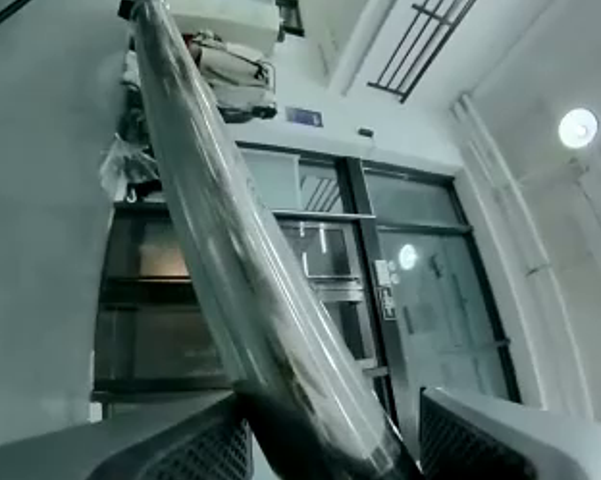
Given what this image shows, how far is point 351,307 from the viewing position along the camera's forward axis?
290.0cm

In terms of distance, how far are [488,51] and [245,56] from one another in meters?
3.645

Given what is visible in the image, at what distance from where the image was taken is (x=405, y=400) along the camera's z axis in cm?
252.1

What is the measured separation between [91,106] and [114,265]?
4.425 ft

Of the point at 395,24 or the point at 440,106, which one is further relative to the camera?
the point at 440,106

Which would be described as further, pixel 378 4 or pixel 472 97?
pixel 472 97

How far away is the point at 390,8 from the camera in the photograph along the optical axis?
9.490 feet

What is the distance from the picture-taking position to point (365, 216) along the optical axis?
11.129 feet

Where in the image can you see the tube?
(216, 207)

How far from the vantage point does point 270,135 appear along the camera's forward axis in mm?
3427

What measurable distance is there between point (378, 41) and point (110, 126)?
321.2 centimetres

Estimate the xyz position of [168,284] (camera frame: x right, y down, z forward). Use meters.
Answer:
(-1.191, 0.390, 2.535)

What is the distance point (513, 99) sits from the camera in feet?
13.257

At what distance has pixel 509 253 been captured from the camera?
3.527 m

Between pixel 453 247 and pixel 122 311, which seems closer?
pixel 122 311

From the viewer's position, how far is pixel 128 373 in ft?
6.971

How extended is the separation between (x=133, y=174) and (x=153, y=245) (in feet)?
2.343

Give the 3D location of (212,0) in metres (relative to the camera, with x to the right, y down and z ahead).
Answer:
(-1.350, -3.464, 3.566)
